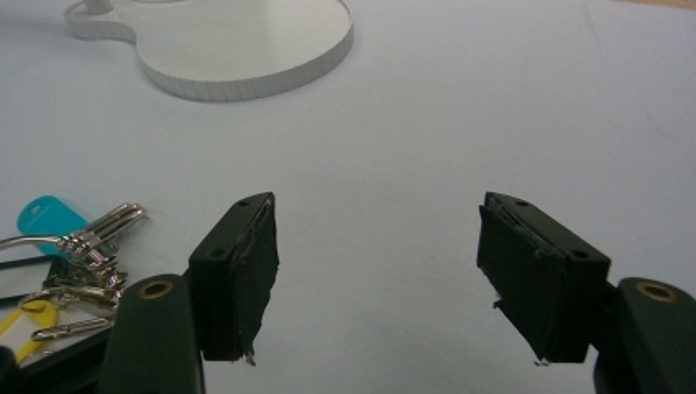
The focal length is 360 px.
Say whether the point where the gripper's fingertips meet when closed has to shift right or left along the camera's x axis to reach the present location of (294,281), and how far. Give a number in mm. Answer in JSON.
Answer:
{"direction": "left", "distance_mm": 32}

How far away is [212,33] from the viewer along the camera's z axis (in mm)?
277

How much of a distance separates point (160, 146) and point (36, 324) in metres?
0.109

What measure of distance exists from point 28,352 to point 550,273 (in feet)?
0.601

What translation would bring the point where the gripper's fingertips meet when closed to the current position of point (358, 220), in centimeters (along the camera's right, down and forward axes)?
(-0.3, 0.5, 6.4)

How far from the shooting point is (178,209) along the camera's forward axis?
0.606ft

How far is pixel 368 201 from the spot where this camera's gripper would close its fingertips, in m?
0.071

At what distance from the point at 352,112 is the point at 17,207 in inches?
7.61

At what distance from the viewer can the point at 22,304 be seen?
141 mm

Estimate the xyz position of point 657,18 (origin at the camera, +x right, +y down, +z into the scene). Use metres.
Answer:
(0.252, -0.144, 0.289)

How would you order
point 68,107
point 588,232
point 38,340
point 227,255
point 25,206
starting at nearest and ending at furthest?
point 227,255
point 38,340
point 588,232
point 25,206
point 68,107

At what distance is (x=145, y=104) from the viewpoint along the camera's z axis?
0.798ft

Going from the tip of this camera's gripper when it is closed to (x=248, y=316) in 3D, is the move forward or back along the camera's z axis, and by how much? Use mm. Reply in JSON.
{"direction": "back", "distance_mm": 37}

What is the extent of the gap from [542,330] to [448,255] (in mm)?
90

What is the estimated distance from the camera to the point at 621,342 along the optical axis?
0.201 feet

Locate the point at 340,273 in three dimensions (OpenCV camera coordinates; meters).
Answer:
(-0.003, 0.034, 0.159)

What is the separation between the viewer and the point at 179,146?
0.214 metres

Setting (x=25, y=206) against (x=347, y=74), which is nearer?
(x=25, y=206)

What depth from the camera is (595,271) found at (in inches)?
2.59

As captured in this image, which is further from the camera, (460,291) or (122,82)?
(122,82)

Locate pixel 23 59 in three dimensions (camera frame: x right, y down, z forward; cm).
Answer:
(-26.3, -11.1, 28.8)

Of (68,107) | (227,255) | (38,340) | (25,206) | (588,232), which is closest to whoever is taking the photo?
(227,255)

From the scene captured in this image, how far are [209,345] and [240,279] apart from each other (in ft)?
0.047

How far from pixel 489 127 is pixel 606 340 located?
169 millimetres

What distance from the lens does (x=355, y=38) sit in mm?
287

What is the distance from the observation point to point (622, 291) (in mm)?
64
